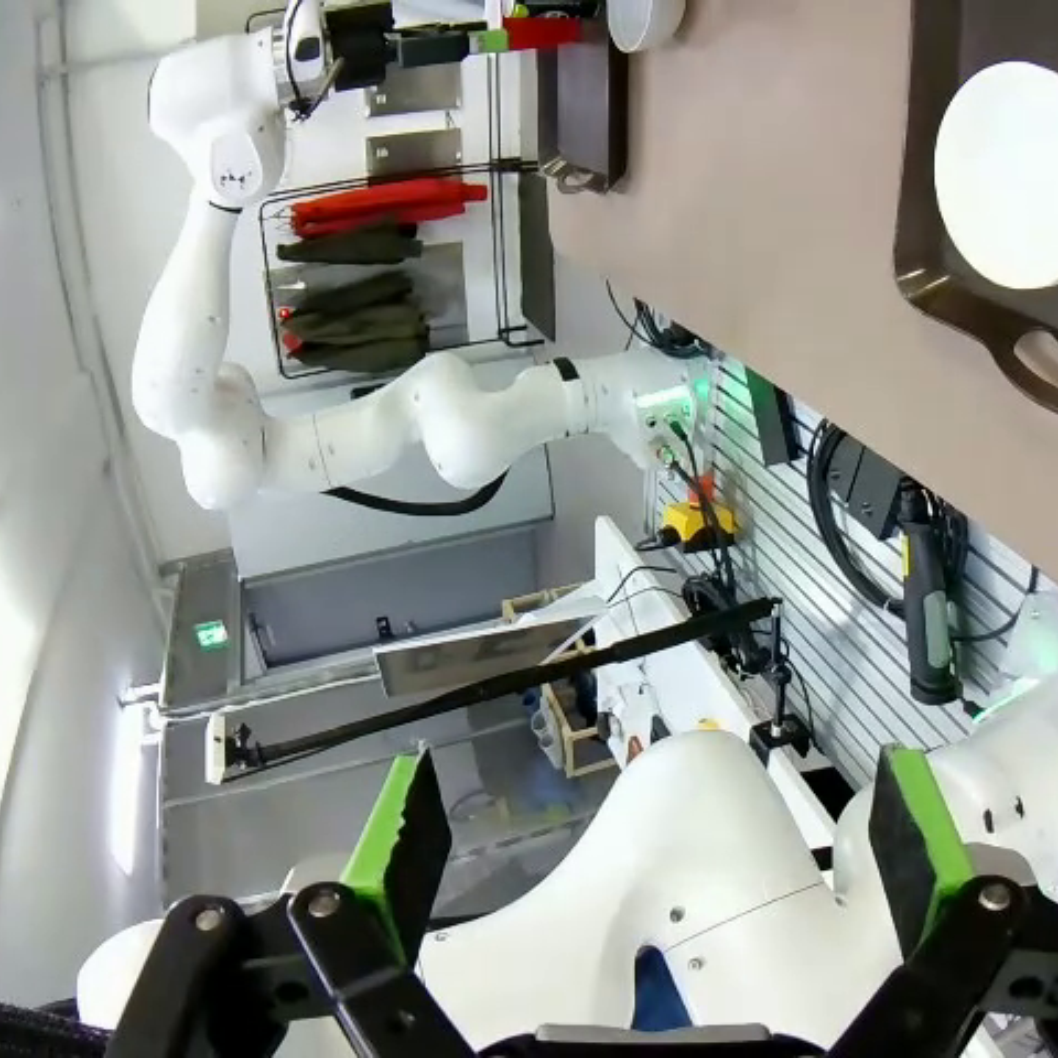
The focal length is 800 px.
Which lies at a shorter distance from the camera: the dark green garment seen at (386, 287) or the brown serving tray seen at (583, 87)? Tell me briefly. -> The brown serving tray is closer.
